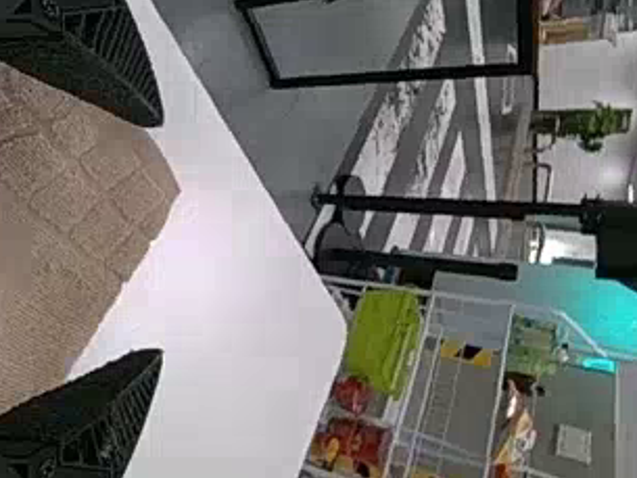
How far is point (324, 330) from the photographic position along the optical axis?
1.804 ft

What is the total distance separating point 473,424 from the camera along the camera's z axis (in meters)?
2.004

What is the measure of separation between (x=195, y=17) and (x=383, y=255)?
1252 mm

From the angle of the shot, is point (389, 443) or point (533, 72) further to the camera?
point (389, 443)

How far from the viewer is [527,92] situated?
829.9 centimetres

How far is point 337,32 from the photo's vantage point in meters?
2.122

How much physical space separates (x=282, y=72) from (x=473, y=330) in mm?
1461

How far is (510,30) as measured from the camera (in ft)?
21.003

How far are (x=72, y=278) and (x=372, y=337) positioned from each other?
55.30 inches

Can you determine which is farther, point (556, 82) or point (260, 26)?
point (556, 82)

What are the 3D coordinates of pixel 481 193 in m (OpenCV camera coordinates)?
(2.114, -0.596, 5.754)

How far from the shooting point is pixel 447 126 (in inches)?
160.74

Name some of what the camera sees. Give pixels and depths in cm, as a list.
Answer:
- towel (65, 199): 24.3 cm

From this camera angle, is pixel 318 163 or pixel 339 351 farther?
pixel 318 163

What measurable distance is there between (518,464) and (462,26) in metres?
3.865

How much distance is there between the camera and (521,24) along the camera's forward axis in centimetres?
122.9

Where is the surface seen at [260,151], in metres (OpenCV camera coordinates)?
(-0.220, -0.334, 1.733)

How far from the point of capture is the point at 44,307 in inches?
9.75
